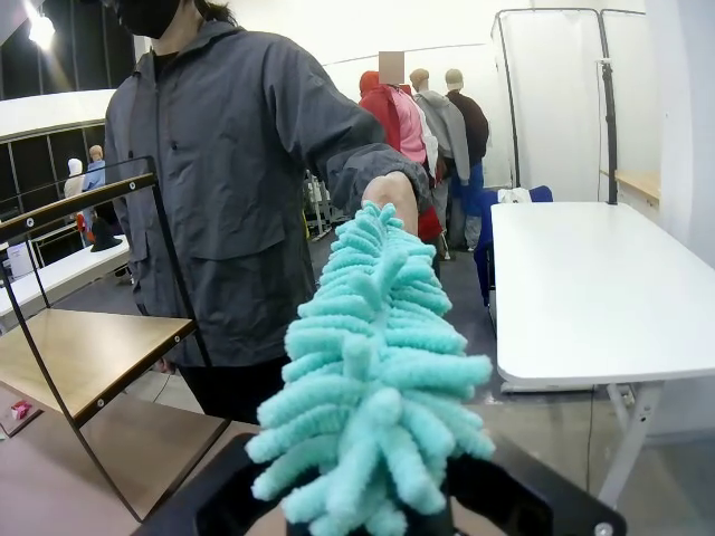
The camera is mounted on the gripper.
| the point at 54,36 depth from viewpoint | 4.59 m |
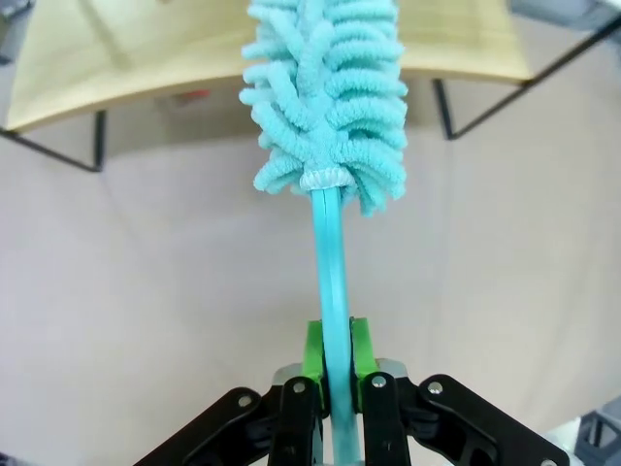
| the chenille duster @ 325,97 depth from viewpoint | 0.11 m |
